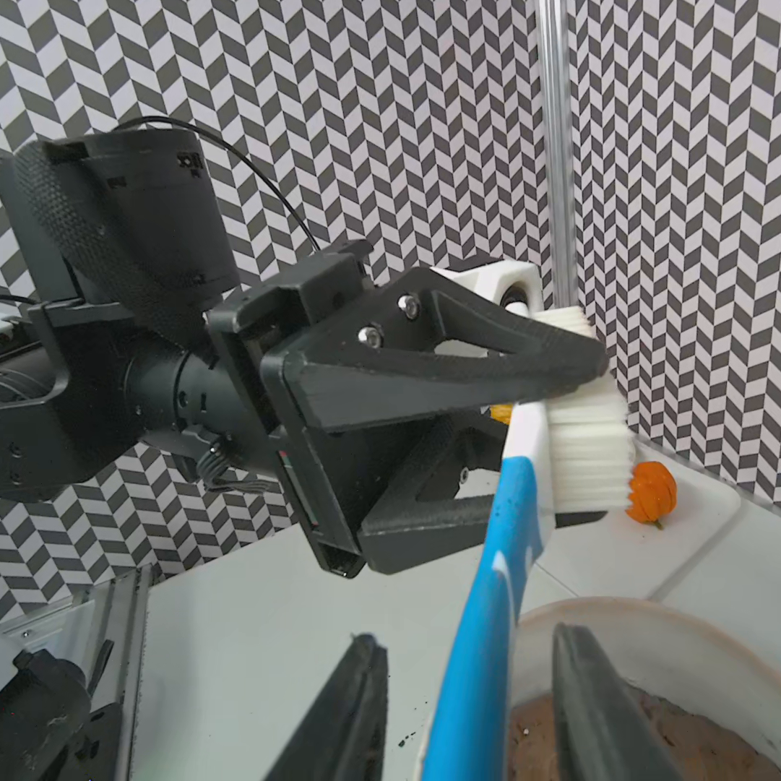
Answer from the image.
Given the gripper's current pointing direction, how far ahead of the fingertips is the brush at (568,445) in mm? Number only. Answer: 31
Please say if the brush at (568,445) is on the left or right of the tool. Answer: right
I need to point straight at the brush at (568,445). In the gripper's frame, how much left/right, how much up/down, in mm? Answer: right: 25; up: 22
